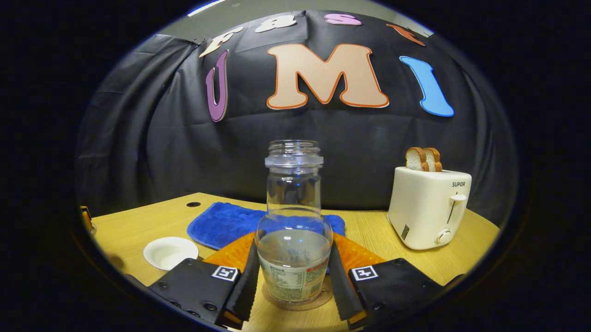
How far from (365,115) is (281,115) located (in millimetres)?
235

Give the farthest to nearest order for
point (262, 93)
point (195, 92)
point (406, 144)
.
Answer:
point (195, 92)
point (262, 93)
point (406, 144)

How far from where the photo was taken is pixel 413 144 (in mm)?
306

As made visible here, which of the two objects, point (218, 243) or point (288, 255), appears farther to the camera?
point (218, 243)

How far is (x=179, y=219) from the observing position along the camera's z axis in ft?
1.00

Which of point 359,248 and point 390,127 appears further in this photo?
point 390,127

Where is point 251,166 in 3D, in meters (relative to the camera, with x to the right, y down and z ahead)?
(-0.144, -0.012, 0.463)

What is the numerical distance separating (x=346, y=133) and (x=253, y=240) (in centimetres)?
34.8

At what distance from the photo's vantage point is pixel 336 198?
1.348 ft

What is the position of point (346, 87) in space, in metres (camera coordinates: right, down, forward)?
(0.138, -0.254, 0.329)

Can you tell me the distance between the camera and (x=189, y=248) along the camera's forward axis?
12.8 centimetres

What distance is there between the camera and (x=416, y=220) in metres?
0.17

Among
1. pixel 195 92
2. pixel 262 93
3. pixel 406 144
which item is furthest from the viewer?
pixel 195 92

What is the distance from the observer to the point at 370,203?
386mm

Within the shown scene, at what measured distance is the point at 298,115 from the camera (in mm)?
388

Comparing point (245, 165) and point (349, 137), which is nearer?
point (349, 137)

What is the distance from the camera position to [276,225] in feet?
0.31

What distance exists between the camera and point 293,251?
0.08 metres

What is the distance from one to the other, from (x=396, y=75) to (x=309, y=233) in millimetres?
509

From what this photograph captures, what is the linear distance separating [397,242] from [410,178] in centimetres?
14.7

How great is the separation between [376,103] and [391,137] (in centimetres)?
11.1

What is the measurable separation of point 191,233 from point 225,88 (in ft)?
1.54

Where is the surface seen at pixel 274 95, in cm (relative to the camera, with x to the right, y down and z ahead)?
(-6.7, -25.6, 39.1)
